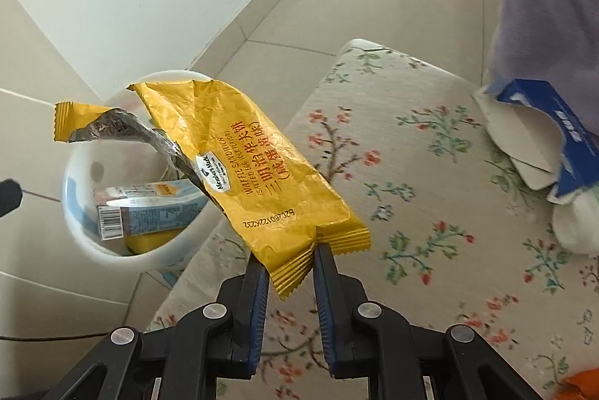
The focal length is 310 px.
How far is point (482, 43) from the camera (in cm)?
63.0
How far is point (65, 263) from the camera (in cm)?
34.2
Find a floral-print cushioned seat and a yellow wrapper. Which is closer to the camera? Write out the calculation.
Floral-print cushioned seat: pixel (464, 246), depth ~ 15.0 cm
Yellow wrapper: pixel (274, 199), depth ~ 11.9 cm
Depths: 11.9 < 15.0
Closer to the camera: yellow wrapper
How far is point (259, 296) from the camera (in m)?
0.088
